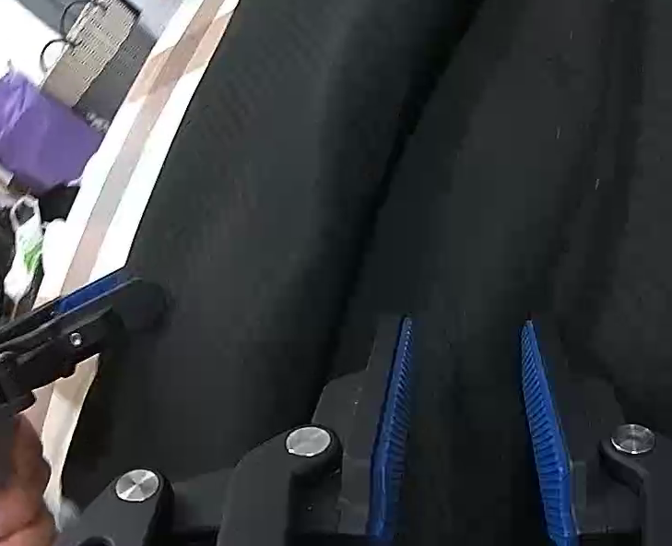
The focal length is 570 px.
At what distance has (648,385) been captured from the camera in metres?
0.111

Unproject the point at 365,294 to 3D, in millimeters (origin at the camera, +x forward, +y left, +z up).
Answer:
(169, -9, -6)

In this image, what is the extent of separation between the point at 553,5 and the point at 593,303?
9.9 centimetres

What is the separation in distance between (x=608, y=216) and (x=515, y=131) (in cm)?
3.8

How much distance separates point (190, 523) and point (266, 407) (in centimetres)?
9.0

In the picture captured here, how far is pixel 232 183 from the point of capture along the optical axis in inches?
7.87

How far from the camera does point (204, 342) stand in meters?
0.187

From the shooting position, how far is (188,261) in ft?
0.674

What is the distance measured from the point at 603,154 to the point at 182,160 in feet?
0.533

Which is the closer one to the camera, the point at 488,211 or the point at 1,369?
the point at 488,211

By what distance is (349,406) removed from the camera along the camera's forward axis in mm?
93

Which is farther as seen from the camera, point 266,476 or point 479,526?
point 479,526

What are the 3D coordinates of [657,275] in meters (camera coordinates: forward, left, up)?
(0.117, -0.074, -0.002)

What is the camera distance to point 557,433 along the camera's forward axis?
0.080m

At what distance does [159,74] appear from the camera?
0.463m

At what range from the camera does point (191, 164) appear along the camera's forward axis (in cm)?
22.0
